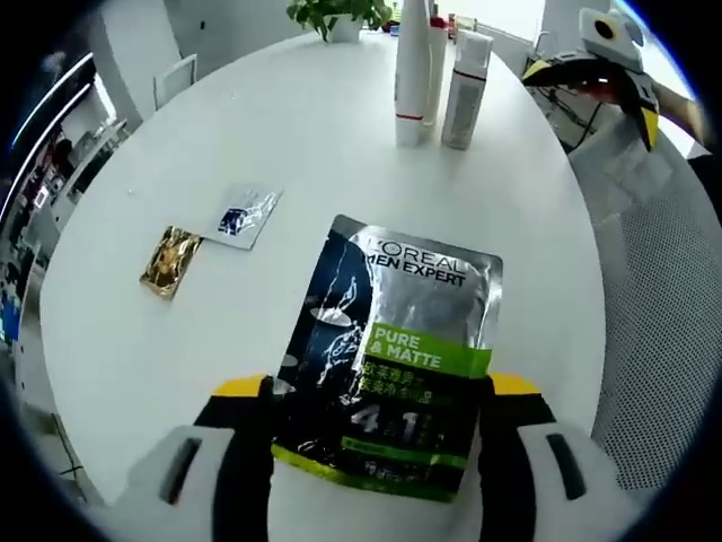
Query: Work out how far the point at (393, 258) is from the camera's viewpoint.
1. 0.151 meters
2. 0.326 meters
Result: 1
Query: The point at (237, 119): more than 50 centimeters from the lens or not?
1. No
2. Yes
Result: 1
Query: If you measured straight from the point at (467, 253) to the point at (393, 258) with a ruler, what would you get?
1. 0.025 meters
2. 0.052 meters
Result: 2
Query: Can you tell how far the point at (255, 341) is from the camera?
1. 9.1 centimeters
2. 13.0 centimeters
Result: 2
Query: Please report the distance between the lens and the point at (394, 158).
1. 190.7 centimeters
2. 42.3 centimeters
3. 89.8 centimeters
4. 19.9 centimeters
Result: 4
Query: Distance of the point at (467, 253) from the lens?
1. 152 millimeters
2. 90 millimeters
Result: 1
